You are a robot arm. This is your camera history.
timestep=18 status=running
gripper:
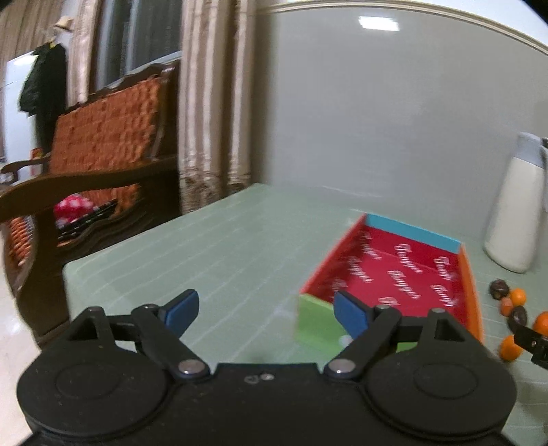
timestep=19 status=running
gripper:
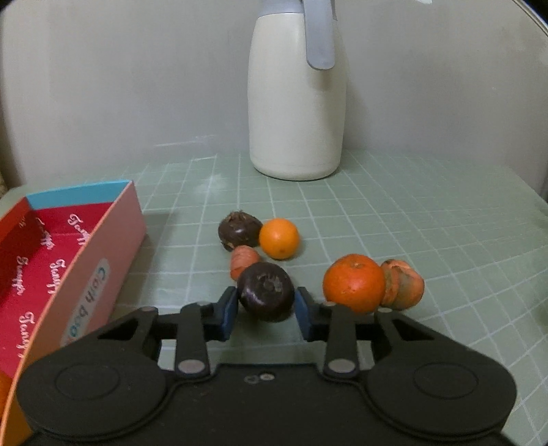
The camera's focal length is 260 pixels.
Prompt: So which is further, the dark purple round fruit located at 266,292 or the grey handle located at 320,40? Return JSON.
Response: {"answer": "grey handle"}

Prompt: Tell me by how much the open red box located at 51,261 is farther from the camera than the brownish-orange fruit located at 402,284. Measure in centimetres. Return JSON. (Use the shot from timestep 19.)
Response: {"answer_cm": 4.7}

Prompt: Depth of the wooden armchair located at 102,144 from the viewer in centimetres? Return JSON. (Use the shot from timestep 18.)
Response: {"answer_cm": 85.0}

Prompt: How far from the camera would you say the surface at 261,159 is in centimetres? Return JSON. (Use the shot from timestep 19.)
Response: {"answer_cm": 31.5}

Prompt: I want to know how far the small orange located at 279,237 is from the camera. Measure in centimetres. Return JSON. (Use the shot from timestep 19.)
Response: {"answer_cm": 18.6}

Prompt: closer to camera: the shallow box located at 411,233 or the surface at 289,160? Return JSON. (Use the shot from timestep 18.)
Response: {"answer": "shallow box located at 411,233"}

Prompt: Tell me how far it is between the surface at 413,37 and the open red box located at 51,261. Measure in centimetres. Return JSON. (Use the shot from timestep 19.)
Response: {"answer_cm": 63.7}

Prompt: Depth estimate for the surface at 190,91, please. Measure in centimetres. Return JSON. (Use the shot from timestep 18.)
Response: {"answer_cm": 58.1}

